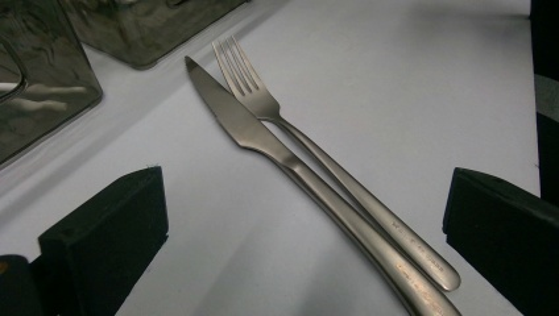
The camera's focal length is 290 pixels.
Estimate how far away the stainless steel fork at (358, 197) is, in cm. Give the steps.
Real size ≈ 22.4 cm
Endpoints: (212, 44), (447, 290)
Size in pixels = √((447 − 212)² + (290 − 44)²) = 340 px
Depth = focal length × real size ÷ size in pixels = 290 × 22.4 ÷ 340 = 19.1 cm
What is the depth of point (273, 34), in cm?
24.8
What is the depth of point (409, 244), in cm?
14.1
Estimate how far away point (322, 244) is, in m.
0.14
